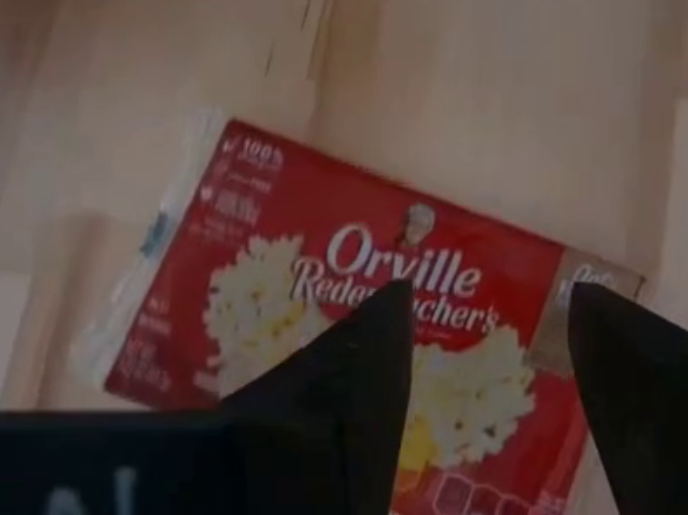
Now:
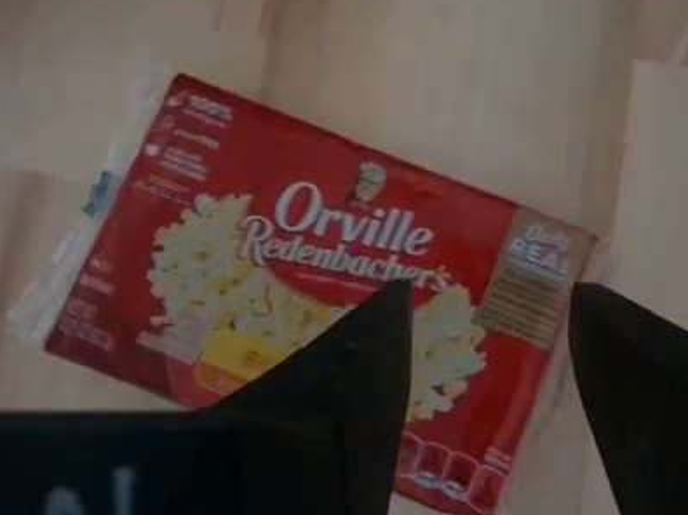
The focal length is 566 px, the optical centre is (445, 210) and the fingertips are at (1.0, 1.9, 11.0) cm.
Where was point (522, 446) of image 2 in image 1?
[574, 489]
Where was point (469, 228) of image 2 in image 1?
[517, 269]
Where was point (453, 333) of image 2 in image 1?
[503, 374]
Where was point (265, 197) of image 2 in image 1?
[317, 239]
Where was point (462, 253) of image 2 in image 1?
[511, 294]
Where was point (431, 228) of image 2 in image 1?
[479, 269]
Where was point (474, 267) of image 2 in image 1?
[523, 308]
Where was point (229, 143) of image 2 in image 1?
[280, 186]
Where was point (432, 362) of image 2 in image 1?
[483, 404]
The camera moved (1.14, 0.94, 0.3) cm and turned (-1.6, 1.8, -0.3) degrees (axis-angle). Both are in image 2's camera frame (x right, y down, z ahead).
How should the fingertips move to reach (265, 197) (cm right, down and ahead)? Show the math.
Same point in image 1: (317, 239)
Lens distortion: small
With the camera's turn undone = (317, 239) rotated by (1.6, -1.8, 0.3) degrees = (298, 223)
Parallax in x = 298 − 265 = 33 px
Pixels from centre = 298 − 445 = -147 px
Depth = (focal length × move right − pixels from centre × move ahead) / parallax = (566 × 1.14 − (-147) × 0.3) / 33 = (645.24 − (-44.1)) / 33 = 689.34 / 33 = 20.9 cm
Right of the camera = (x − centre x) × depth / focal length = (265 − 445) × 20.9 / 566 = -6.6 cm
Down from the camera = (y − centre y) × depth / focal length = (197 − 210) × 20.9 / 566 = -0.5 cm
Offset = (right, down, depth) − fingertips = (-6.6, -0.5, 20.9) − (1.0, 1.9, 11.0) = (-7.6, -2.4, 9.9) cm
Between the fingers? no
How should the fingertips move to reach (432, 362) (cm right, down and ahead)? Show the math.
Same point in image 1: (483, 404)
Lens distortion: small
With the camera's turn undone = (483, 404) rotated by (1.6, -1.8, 0.3) degrees = (464, 386)
Parallax in x = 464 − 432 = 32 px
Pixels from centre = 464 − 445 = 19 px
Depth = (focal length × move right − pixels from centre × move ahead) / parallax = (566 × 1.14 − 19 × 0.3) / 32 = (645.24 − 5.7) / 32 = 639.54 / 32 = 20.0 cm
Right of the camera = (x − centre x) × depth / focal length = (432 − 445) × 20.0 / 566 = -0.5 cm
Down from the camera = (y − centre y) × depth / focal length = (362 − 210) × 20.0 / 566 = 5.4 cm
Offset = (right, down, depth) − fingertips = (-0.5, 5.4, 20.0) − (1.0, 1.9, 11.0) = (-1.5, 3.5, 9.0) cm
Between the fingers? no
